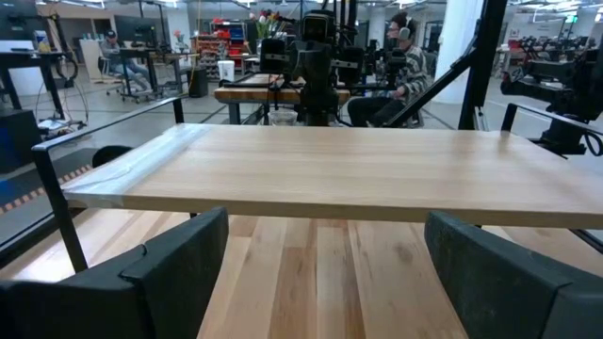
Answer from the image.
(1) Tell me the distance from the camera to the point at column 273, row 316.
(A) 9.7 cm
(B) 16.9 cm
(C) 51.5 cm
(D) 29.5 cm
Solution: D
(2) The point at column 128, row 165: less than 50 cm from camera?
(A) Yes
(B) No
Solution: A
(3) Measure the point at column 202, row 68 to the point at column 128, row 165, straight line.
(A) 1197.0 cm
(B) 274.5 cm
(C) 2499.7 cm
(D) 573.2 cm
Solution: D
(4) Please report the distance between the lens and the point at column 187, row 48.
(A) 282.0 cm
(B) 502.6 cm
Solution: B
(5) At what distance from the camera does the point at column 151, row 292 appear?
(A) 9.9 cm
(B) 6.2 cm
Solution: B
